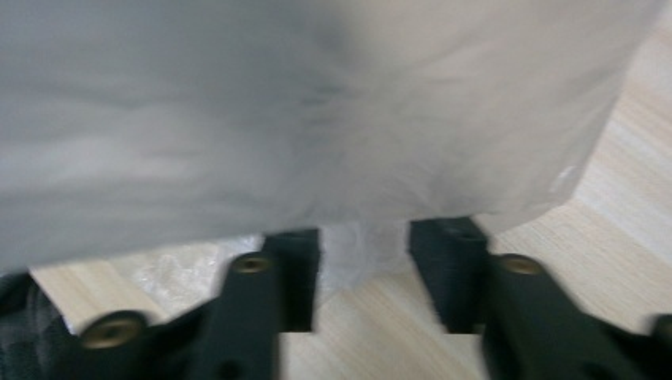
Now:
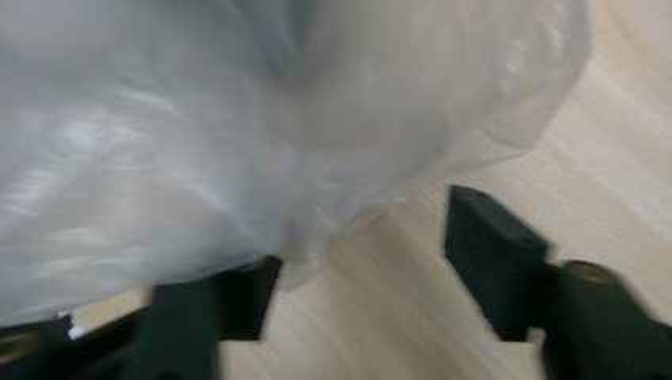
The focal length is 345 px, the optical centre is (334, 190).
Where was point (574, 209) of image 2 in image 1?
[579, 243]
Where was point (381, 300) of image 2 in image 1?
[397, 338]
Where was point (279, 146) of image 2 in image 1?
[293, 192]
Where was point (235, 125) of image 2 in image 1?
[251, 174]
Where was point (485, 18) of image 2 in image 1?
[481, 65]
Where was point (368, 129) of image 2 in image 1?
[376, 172]
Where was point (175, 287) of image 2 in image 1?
on the gripper
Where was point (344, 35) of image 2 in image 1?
[350, 86]
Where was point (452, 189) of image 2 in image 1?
hidden
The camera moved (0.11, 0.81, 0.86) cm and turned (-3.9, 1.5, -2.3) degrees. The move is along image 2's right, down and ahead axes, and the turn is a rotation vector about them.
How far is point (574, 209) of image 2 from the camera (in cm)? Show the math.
In image 1: (579, 243)
Lens distortion: small
With the camera's turn undone = (579, 243) rotated by (3.9, -1.5, 2.3) degrees = (562, 228)
Parallax in y = 228 - 209 = 19 px
Pixels from centre = 228 - 190 = 38 px
Depth = (focal length × move down - pixels from centre × move ahead) / parallax = (345 × 0.81 - 38 × 0.86) / 19 = (279.45 - 32.68) / 19 = 246.77 / 19 = 13.0 cm
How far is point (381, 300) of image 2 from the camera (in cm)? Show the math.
In image 1: (397, 338)
Lens distortion: small
With the camera's turn undone = (397, 338) rotated by (3.9, -1.5, 2.3) degrees = (381, 313)
Parallax in y = 313 - 300 = 13 px
Pixels from centre = 313 - 190 = 123 px
Depth = (focal length × move down - pixels from centre × move ahead) / parallax = (345 × 0.81 - 123 × 0.86) / 13 = (279.45 - 105.78) / 13 = 173.67 / 13 = 13.4 cm
